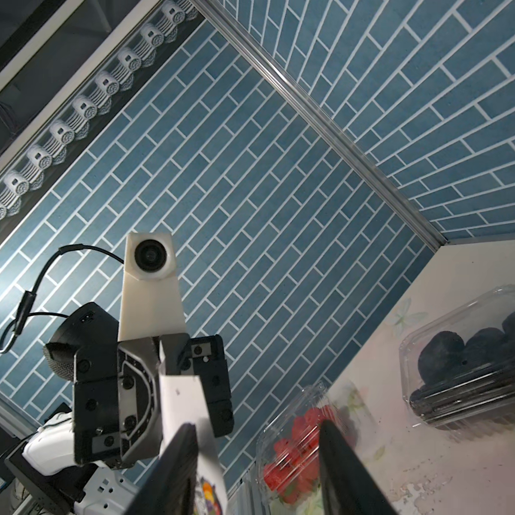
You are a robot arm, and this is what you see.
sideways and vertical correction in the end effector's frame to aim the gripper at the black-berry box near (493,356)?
29.4 cm to the right / 16.0 cm down
